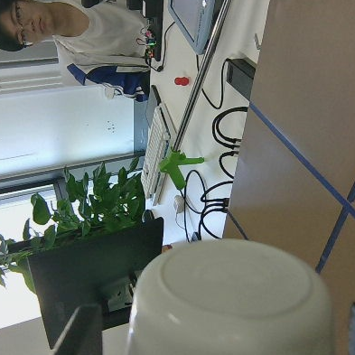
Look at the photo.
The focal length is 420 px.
> How far apart are the fingertips and the cup at x=225, y=317?
about 61 mm
